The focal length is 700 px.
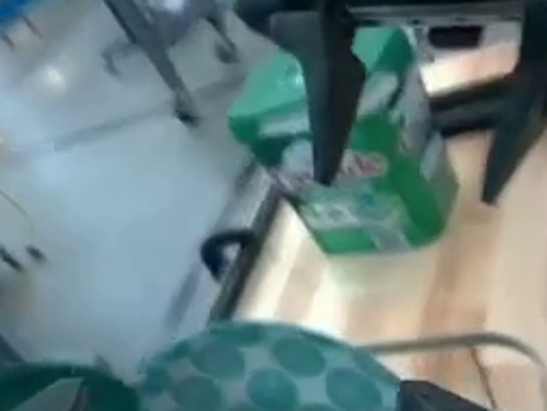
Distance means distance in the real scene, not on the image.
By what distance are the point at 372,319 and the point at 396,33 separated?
253mm

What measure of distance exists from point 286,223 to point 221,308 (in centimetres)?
14.5

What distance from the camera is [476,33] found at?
338mm

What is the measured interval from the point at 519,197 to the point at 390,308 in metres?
0.163

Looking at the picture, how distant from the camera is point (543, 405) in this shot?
0.514 m

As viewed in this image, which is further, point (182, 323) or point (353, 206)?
point (182, 323)

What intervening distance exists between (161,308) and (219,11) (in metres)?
1.768

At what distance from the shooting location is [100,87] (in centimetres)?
466.0

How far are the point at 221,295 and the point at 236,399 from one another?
0.342m

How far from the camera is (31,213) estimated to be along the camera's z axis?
362.3cm

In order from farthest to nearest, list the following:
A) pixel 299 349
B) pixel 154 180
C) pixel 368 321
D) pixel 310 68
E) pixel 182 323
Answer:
pixel 154 180, pixel 182 323, pixel 368 321, pixel 299 349, pixel 310 68

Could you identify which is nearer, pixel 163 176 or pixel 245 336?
pixel 245 336

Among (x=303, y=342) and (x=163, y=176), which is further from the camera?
(x=163, y=176)

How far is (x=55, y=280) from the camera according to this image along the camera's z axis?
2.944 metres

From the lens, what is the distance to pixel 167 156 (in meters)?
3.349

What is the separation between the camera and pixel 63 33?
5761mm

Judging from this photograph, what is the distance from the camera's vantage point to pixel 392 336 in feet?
2.070

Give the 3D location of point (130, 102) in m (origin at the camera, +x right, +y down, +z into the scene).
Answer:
(-0.851, -0.602, 4.150)

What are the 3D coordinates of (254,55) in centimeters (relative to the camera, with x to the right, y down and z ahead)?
(-11.7, -77.0, 375.7)

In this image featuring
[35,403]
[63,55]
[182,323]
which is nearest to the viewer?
[35,403]

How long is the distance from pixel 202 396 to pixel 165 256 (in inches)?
88.39

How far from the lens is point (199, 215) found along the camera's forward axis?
278.2 cm

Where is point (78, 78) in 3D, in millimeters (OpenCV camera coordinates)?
(-1430, -922, 5103)
